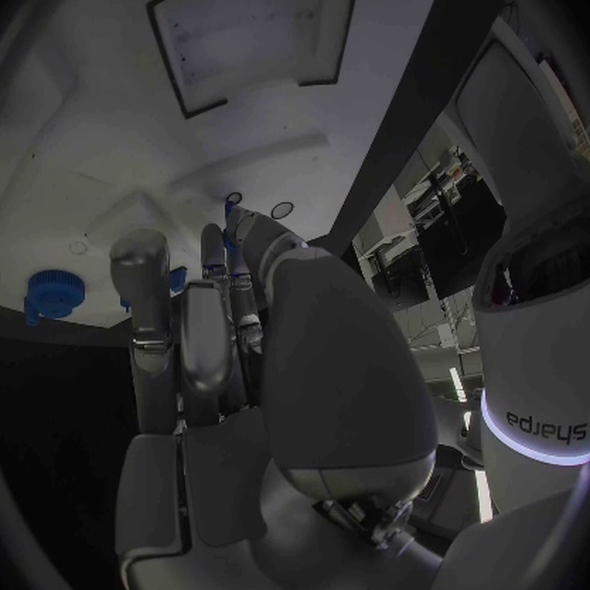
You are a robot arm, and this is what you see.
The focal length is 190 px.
Please report the distance between the lens and the spot at (409, 327). (in mm)
3344 mm
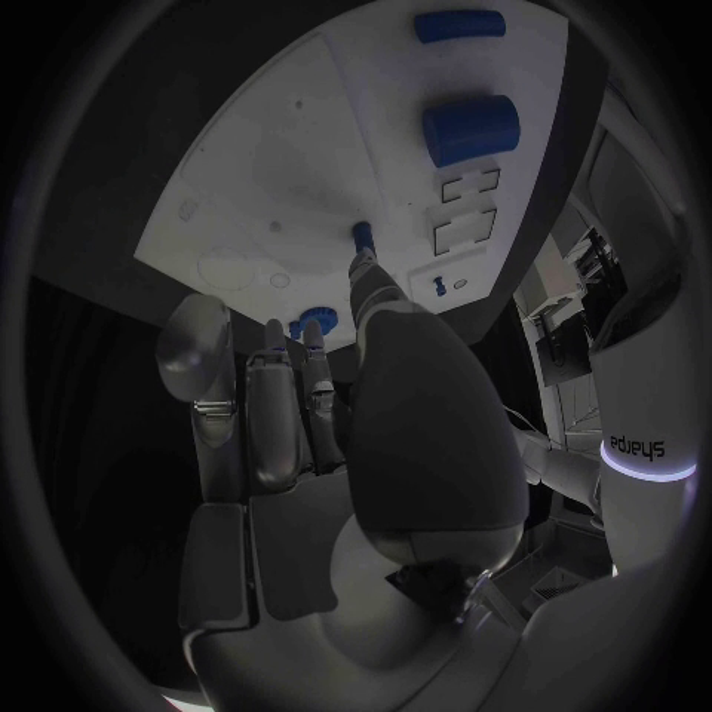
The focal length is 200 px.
Please report the distance between the lens and the spot at (404, 276). (in mm)
252 mm
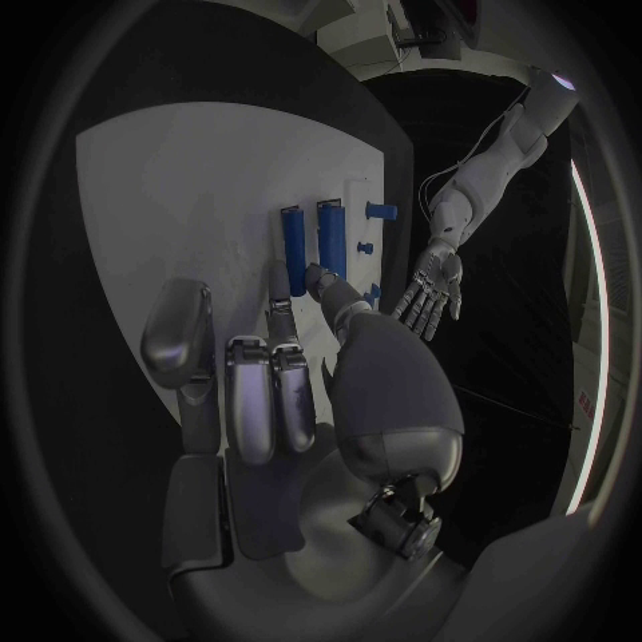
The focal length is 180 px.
Please report the distance between the lens and the spot at (191, 189). (in mm)
78 mm
